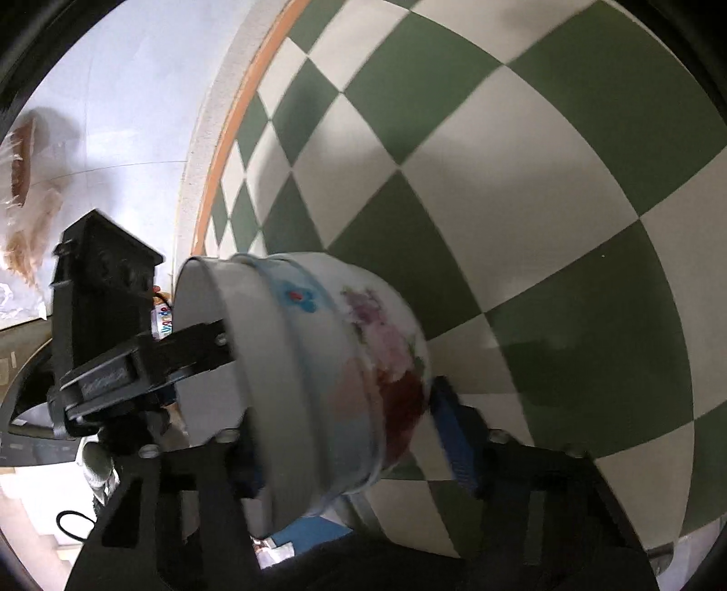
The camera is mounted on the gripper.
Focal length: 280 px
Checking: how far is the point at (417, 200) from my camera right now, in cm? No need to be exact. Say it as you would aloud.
Thirteen centimetres.
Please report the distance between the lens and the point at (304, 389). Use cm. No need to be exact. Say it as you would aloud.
Seven centimetres.
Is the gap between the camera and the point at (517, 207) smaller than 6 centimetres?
No.
